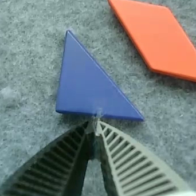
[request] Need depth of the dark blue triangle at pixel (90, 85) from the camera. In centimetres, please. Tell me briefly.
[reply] Depth: 13.4 cm.
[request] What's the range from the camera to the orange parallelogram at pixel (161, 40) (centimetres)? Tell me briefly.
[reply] 13.2 cm.
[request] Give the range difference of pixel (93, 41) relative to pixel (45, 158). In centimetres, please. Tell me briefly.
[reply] 4.7 cm.
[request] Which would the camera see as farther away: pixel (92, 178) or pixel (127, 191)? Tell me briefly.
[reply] My answer is pixel (92, 178).
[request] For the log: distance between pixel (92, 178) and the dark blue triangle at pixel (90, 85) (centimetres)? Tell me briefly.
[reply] They're about 4.8 cm apart.
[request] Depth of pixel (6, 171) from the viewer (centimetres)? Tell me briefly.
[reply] I'd say 14.3 cm.
